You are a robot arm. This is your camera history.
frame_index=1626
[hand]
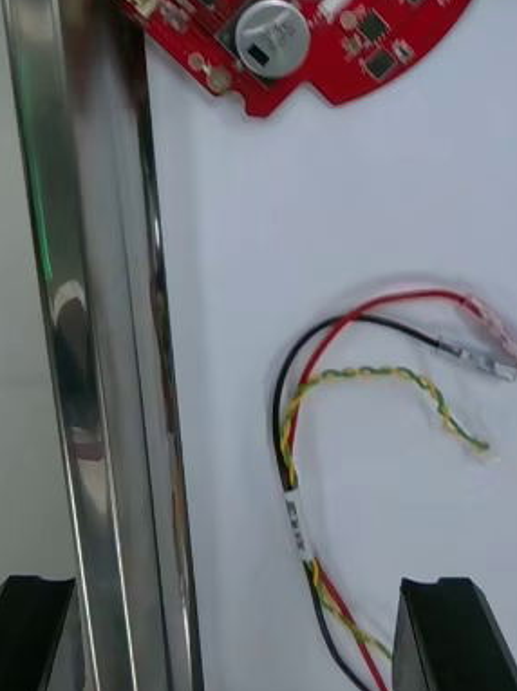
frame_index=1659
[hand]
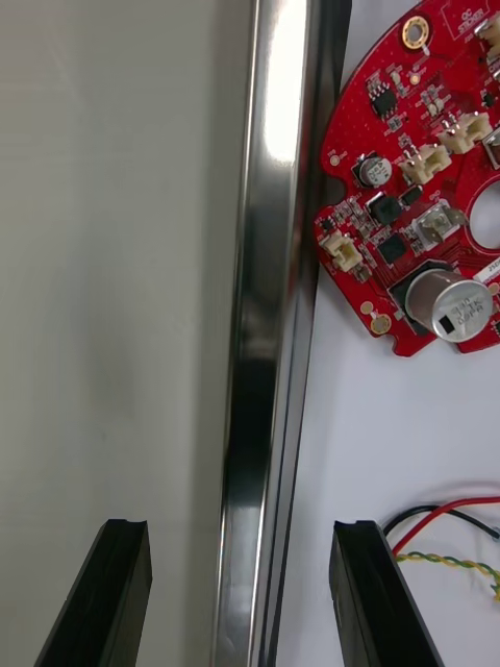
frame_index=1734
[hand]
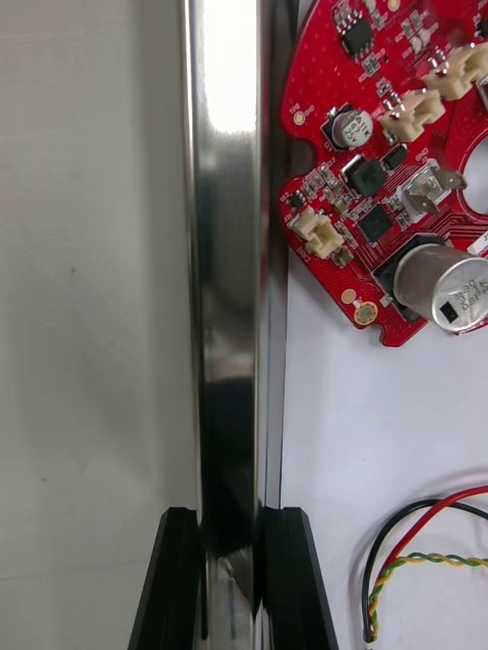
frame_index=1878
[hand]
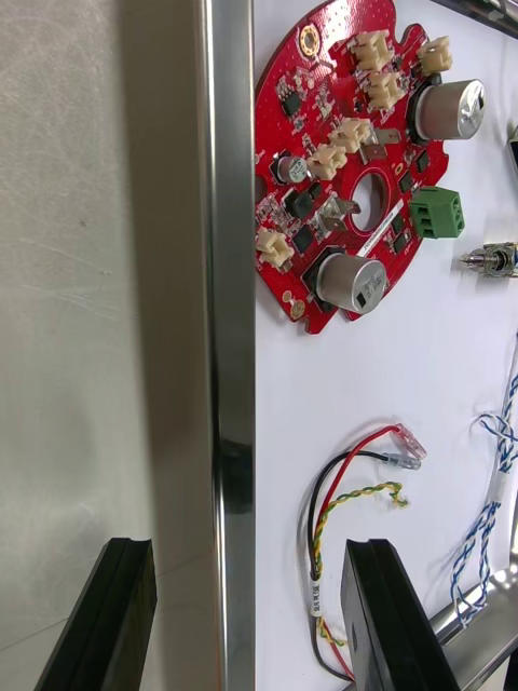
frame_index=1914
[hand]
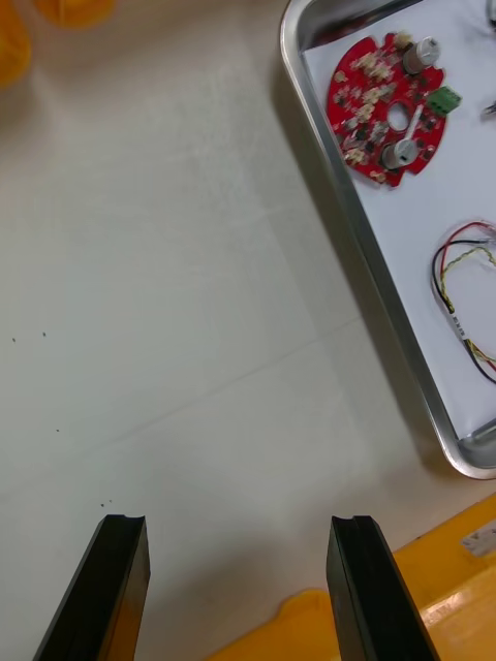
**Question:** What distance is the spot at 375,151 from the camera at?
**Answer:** The camera is 27 cm from the spot at 375,151.

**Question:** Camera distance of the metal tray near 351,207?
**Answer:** Roughly 26 cm.

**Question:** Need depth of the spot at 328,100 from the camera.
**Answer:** Estimated at 27 cm.

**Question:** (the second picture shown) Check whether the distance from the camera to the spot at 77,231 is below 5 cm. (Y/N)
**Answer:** N

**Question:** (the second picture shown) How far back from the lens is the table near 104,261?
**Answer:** Somewhere near 12 cm.

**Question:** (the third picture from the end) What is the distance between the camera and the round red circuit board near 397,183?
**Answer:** Roughly 8 cm.

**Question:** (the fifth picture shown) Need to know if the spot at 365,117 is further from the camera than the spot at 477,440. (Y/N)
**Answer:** N

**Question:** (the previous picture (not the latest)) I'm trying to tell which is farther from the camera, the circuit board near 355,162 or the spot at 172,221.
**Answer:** The circuit board near 355,162, I'd say.

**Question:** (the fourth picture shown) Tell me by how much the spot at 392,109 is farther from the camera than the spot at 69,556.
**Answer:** The gap is 2 cm.

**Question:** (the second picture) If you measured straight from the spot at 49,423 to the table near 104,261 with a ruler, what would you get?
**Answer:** Straight line: 5 cm.

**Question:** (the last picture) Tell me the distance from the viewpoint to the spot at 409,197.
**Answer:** I'd estimate 28 cm.

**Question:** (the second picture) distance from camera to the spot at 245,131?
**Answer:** The camera is 8 cm from the spot at 245,131.

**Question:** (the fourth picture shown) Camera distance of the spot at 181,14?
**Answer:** Roughly 10 cm.

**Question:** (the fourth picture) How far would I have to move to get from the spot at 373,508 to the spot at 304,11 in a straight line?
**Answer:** The distance is about 19 cm.

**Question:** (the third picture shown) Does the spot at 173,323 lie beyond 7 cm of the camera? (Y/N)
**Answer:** Y

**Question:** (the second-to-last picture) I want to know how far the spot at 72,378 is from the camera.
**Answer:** It's roughly 10 cm from the lens.

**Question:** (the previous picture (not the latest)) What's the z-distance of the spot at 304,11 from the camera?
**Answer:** Estimated at 12 cm.

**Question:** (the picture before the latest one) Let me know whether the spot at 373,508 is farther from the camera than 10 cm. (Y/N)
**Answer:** Y

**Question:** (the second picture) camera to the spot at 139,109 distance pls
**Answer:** Approximately 11 cm.

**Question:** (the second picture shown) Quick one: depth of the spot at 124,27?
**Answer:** Approximately 10 cm.

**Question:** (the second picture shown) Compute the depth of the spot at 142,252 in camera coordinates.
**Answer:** Looks like 12 cm.

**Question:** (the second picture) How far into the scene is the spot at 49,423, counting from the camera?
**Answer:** I'd estimate 13 cm.

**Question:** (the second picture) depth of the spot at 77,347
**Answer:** Roughly 12 cm.

